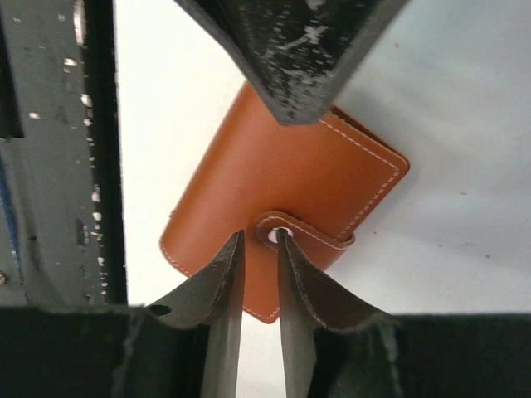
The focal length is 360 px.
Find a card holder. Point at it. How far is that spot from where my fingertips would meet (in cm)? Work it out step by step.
Where the fingertips would meet: at (260, 239), depth ≈ 14.9 cm
Card holder: at (301, 178), depth ≈ 13.8 cm
Forward = object depth - fingertip depth = 13.8 - 14.9 = -1.1 cm
Right of the fingertips ≈ 1.6 cm
Down from the fingertips ≈ -2.5 cm
Distance = √(forward² + right² + down²) = √((-1.1)² + 1.6² + (-2.5)²) = 3.2 cm
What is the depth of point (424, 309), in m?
0.190
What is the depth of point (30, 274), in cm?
23.6
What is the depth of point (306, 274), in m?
0.097
